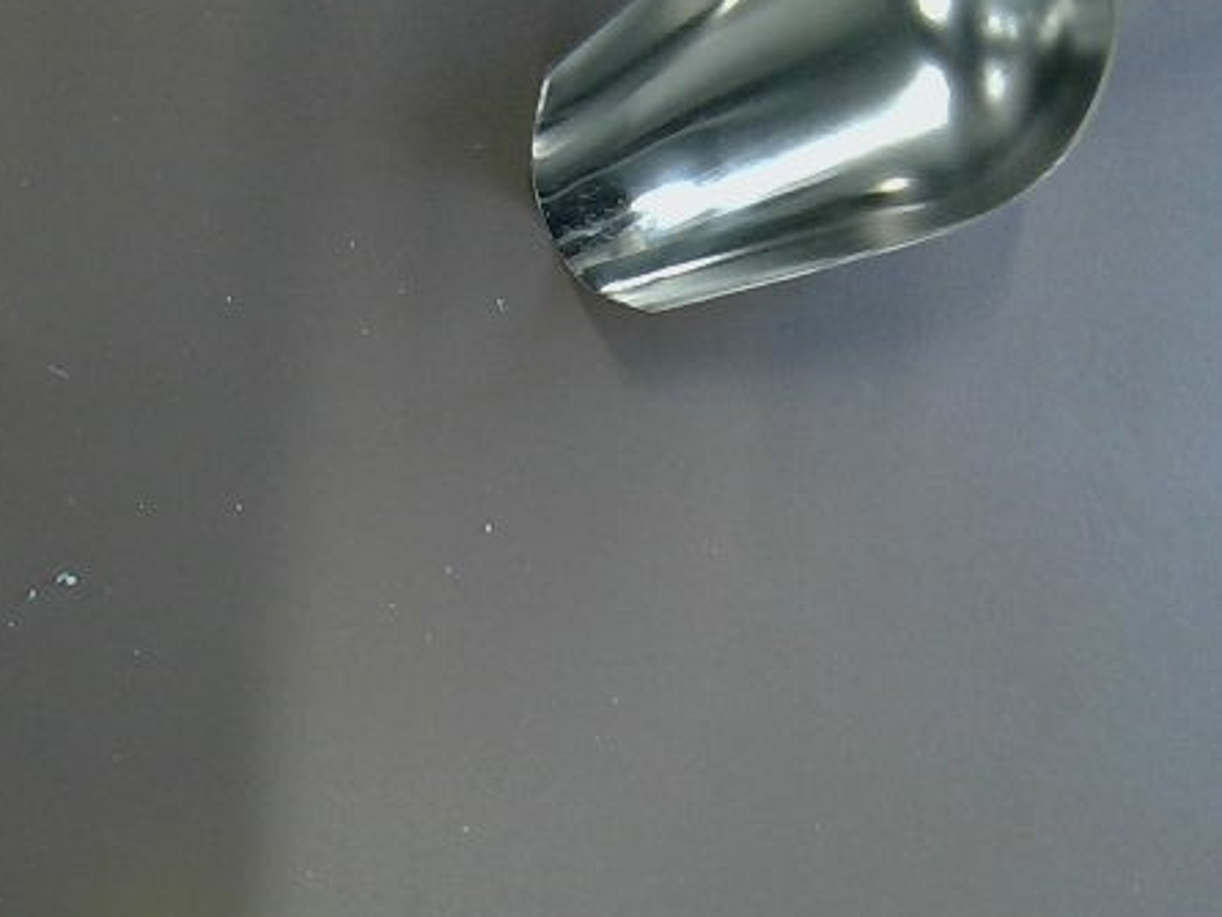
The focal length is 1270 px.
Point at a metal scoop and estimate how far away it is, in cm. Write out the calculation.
Pixel: (822, 108)
Endpoints: (534, 129), (1080, 129)
Size in the image = 1080 - 534 = 546 px
Physical size: about 14.1 cm
Depth = focal length * physical size / size in the image = 1270 * 14.1 / 546 = 32.8 cm
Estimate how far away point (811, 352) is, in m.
0.36
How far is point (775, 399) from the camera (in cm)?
35.8
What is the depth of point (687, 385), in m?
0.36
